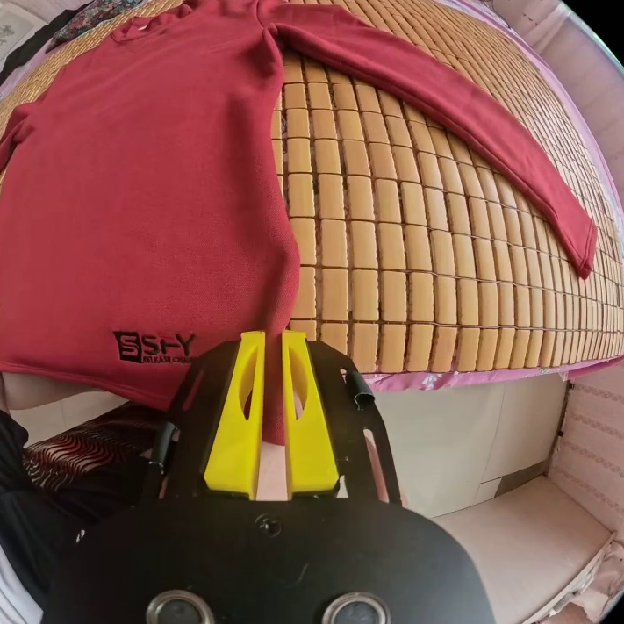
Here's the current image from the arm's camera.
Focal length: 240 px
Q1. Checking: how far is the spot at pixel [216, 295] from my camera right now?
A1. about 165 millimetres

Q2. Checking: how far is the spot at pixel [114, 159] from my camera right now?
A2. about 158 millimetres

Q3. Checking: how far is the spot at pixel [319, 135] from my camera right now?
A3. about 182 millimetres

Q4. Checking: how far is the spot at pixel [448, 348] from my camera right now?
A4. about 183 millimetres

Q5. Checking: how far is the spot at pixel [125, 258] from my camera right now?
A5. about 159 millimetres

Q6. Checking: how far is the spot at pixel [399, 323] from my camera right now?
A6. about 180 millimetres

